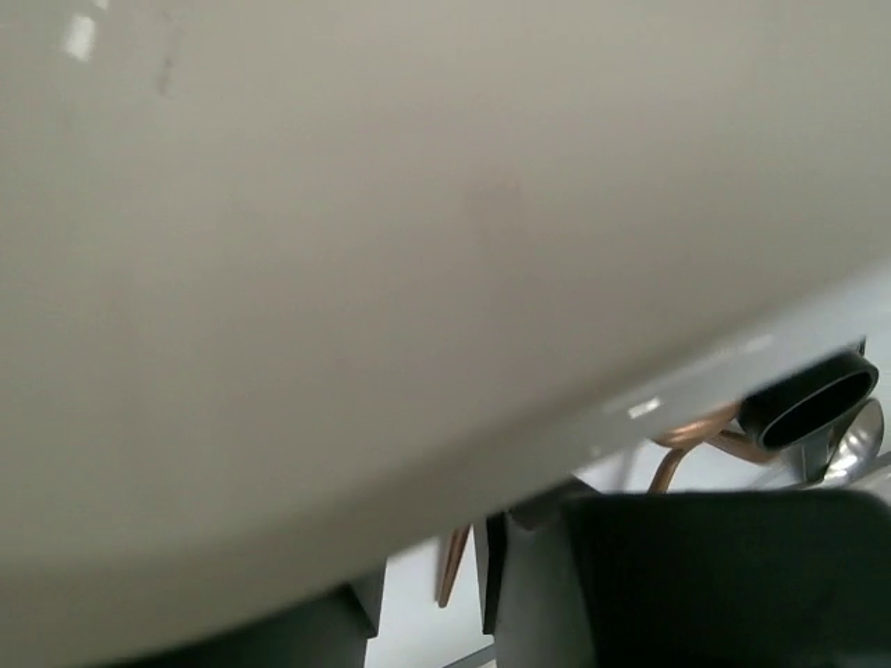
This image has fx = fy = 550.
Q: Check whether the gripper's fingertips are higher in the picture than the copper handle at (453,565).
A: Yes
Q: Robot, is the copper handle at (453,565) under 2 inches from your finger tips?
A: No
